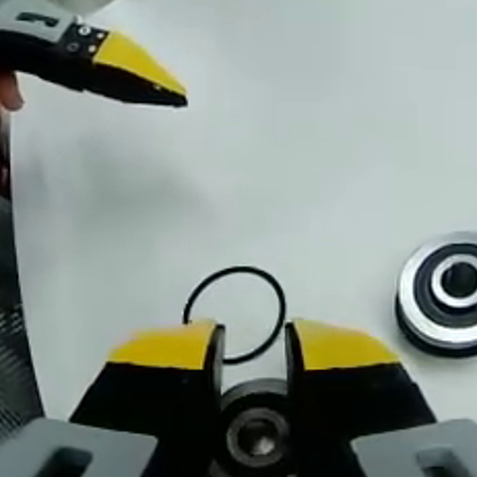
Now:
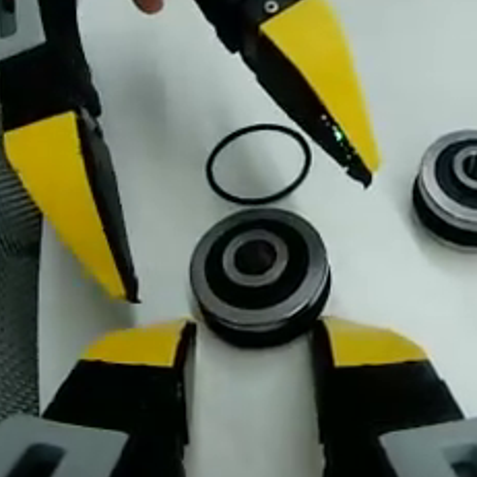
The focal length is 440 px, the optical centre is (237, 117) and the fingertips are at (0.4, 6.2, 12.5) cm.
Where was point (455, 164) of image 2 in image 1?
[434, 281]
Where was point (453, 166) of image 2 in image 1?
[432, 284]
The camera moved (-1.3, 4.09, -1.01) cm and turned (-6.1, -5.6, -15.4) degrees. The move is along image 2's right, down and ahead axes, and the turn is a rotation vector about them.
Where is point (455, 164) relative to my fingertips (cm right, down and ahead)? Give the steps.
In image 1: (434, 281)
Lens distortion: too large to triangulate
Depth ≈ 13.2 cm
Right of the camera ≈ 7.2 cm
Down from the camera ≈ 1.5 cm
Offset = (right, down, depth) - fingertips = (7.2, 1.5, 13.2) - (0.4, 6.2, 12.5) = (6.8, -4.7, 0.7) cm
Would the fingertips close on that exact spot? no
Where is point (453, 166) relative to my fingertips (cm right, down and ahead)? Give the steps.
In image 1: (432, 284)
Lens distortion: too large to triangulate
Depth ≈ 13.2 cm
Right of the camera ≈ 7.1 cm
Down from the camera ≈ 1.6 cm
Offset = (right, down, depth) - fingertips = (7.1, 1.6, 13.2) - (0.4, 6.2, 12.5) = (6.7, -4.6, 0.7) cm
Would the fingertips close on that exact spot? no
